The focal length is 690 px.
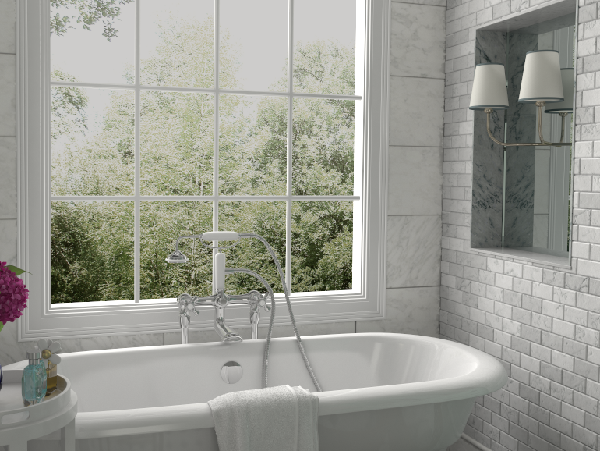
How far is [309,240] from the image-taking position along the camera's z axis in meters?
9.01

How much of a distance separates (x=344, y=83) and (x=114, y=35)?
297 cm

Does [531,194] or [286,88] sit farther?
[286,88]

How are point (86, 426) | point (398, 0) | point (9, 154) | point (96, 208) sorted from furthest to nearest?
point (96, 208) > point (398, 0) > point (9, 154) > point (86, 426)

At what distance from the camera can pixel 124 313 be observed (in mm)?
3219

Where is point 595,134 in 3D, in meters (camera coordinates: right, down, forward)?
(1.15, -0.35, 2.73)

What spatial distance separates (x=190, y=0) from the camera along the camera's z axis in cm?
823

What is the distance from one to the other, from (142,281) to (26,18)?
5603 millimetres

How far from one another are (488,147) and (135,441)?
2.24 metres

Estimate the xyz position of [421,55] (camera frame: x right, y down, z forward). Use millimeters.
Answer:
(640, -902, 3656)

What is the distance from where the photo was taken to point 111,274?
321 inches

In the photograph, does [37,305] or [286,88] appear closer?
[37,305]

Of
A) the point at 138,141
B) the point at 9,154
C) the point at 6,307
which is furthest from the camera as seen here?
the point at 138,141

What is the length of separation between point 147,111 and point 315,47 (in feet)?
7.65

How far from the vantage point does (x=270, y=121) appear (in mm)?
8697

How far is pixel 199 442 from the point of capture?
2.31 m

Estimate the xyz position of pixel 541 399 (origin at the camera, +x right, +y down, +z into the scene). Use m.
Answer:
(1.04, 0.75, 3.06)

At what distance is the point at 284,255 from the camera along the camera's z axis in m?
8.90

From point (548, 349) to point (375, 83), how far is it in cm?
154

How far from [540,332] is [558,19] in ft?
4.63

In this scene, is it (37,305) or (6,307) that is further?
(37,305)

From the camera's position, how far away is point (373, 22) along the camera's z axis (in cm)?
355

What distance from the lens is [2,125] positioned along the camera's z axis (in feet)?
9.75
